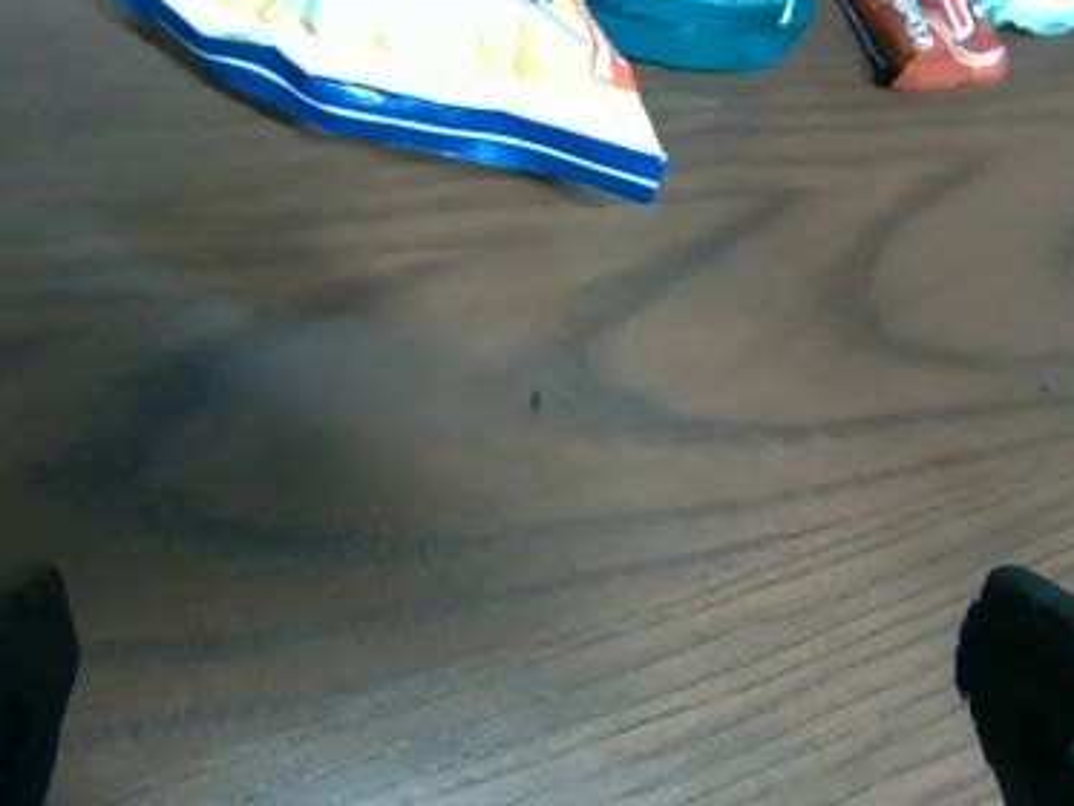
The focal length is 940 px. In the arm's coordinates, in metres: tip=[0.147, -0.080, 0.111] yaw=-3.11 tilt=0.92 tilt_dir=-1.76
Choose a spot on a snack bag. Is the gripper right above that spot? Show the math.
Snack bag: pixel (387, 15)
Where the gripper would land: (343, 673)
Offset right in the image ~ -0.010 m, ignoring height (the point only appears right of the landing spot because of the viewpoint)
Offset up in the image ~ 0.126 m
Image right, in the arm's axes = (cos(yaw), sin(yaw)) = (cos(-3.11), sin(-3.11)) = (-1.000, -0.032)
Image up, in the arm's axes = (-sin(yaw), cos(yaw)) = (0.032, -1.000)
Move = offset right * image right + offset up * image up = -0.010 * (-1.000, -0.032) + 0.126 * (0.032, -1.000) = (0.014, -0.126) m
Goal = tip + move = (0.147, -0.080) + (0.014, -0.126) = (0.161, -0.206) m
Distance to move = sqrt(0.014**2 + (-0.126)**2) = 0.127 m
Lined up (within 0.02 m)? 0.127 >= 0.02, so no
